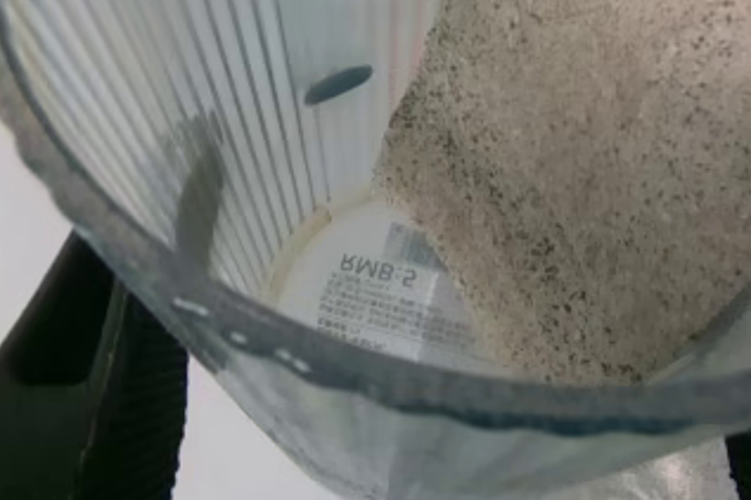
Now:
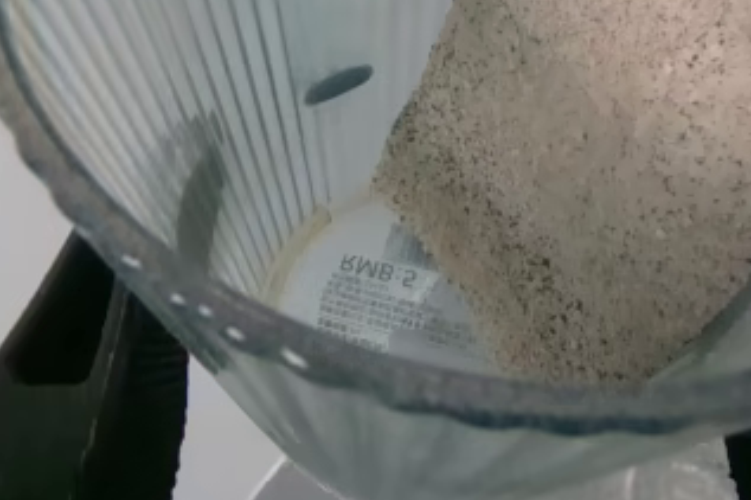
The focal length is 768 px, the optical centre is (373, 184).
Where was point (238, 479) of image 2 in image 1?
out of view
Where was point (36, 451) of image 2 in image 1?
on the gripper
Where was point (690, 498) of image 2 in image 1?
out of view
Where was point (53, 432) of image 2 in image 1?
on the gripper
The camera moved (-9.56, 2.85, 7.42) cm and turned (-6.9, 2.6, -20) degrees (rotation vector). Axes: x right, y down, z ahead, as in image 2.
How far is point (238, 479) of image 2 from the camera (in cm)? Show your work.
Same point in image 1: out of view, so can't triangulate
Depth ~ 73.4 cm
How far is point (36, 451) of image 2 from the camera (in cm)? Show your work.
Same point in image 1: it moves with the camera, so can't triangulate
Depth ~ 7.2 cm
